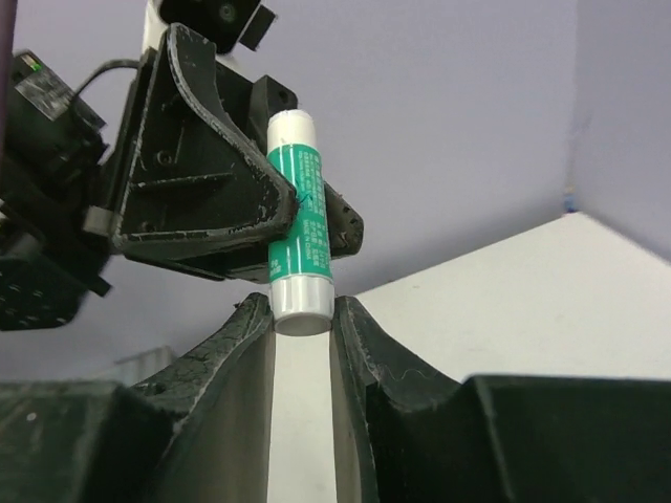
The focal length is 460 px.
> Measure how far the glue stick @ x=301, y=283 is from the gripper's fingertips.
The fingertips are 2.2 cm from the glue stick @ x=301, y=283.
